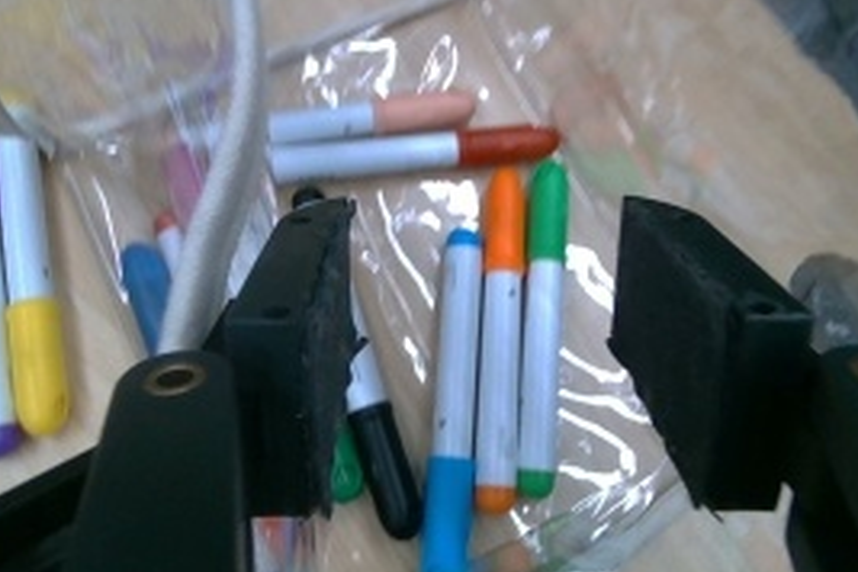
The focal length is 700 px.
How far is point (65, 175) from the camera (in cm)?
28.0
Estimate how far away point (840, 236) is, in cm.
32.2
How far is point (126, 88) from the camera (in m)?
0.295
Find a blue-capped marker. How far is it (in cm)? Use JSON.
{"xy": [464, 261], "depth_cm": 27.6}
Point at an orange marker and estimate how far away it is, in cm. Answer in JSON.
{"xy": [506, 200], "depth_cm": 28.6}
